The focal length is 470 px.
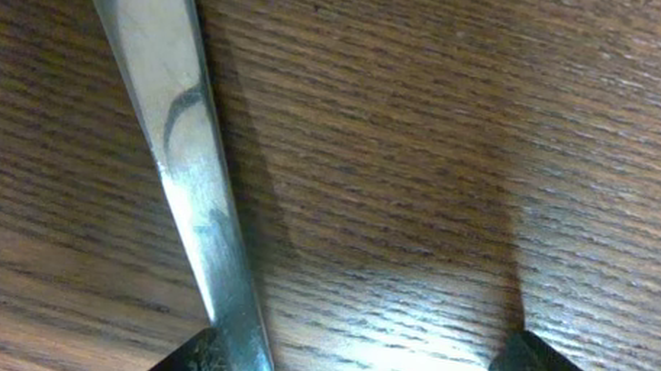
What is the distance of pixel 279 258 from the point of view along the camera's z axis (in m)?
0.094

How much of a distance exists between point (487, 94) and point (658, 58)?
0.100ft

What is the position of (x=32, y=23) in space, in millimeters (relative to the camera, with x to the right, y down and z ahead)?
(-52, -28, 86)

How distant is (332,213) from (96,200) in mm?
46

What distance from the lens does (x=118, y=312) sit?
0.100 m

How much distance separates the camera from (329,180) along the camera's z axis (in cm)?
8.9

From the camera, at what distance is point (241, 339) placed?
0.321 ft

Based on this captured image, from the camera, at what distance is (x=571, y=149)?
0.084 metres

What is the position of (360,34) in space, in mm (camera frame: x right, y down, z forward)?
(5, -26, 81)

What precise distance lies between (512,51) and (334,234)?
4.7 centimetres

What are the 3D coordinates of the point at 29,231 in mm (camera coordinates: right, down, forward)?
(-59, 9, 97)

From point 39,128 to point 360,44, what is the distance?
2.42 inches

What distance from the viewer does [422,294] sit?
3.70 inches

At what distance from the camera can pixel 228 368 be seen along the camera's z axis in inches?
3.95

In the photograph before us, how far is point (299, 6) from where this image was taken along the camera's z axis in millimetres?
81

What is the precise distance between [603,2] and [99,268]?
107 mm

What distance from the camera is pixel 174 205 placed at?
0.092 m
